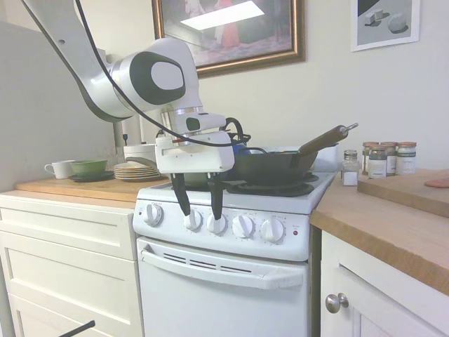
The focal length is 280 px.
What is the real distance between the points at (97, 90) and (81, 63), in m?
0.052
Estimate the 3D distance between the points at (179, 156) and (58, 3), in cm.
30.8
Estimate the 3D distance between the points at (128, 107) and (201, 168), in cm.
16.9
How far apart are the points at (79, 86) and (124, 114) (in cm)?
9.3
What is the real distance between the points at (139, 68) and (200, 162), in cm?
19.6
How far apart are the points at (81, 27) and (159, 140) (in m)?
0.242
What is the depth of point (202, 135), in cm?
50.1
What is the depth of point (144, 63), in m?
0.428
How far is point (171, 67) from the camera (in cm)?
46.2
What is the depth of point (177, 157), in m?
0.573
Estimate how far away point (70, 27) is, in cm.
44.7
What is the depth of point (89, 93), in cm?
48.6
